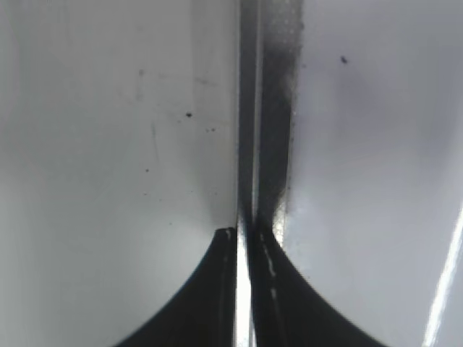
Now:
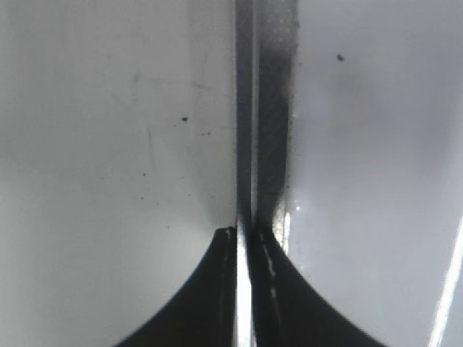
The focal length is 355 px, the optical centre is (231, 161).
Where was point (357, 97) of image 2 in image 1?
[358, 99]
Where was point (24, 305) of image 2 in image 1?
[19, 305]
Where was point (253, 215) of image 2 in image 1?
[254, 215]
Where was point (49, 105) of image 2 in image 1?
[48, 104]
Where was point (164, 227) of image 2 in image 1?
[163, 227]
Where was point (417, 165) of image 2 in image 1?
[415, 167]
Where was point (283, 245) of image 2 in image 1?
[283, 246]
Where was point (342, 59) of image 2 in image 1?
[346, 61]
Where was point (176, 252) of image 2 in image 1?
[175, 253]
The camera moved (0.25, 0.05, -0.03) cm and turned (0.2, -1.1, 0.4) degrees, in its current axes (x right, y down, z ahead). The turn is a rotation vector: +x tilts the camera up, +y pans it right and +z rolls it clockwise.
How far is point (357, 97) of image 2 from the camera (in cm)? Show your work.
Same point in image 1: (358, 99)
Lens distortion: small
With the camera's turn undone = (358, 99) rotated by (-0.2, 1.1, -0.4) degrees = (365, 99)
Shift in x = 365 - 357 = 8 px, too small to triangulate
Estimated depth ≈ 10.9 cm
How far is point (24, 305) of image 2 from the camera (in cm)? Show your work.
Same point in image 1: (19, 305)
Lens distortion: small
With the camera's turn undone = (19, 305) rotated by (-0.2, 1.1, -0.4) degrees = (29, 306)
Shift in x = 29 - 24 = 5 px, too small to triangulate
Estimated depth ≈ 14.4 cm
